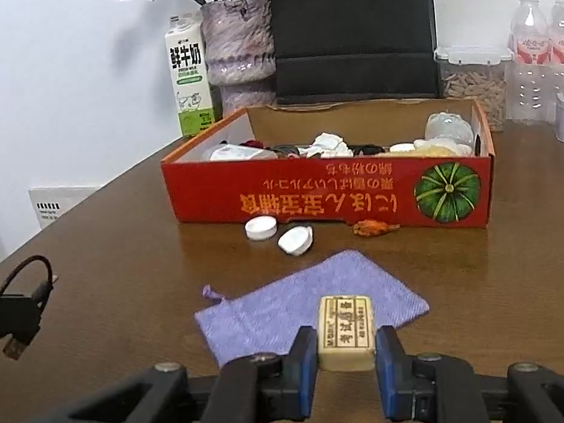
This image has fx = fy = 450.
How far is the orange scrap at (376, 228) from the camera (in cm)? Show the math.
Real span ~ 4.2 cm
Endpoints: (352, 228), (398, 228)
Span in the image = 398 - 352 = 46 px
Depth = focal length * real span / span in the image = 450 * 4.2 / 46 = 41.1 cm
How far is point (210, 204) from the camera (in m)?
0.439
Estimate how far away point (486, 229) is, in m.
0.396
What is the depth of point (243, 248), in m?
0.404
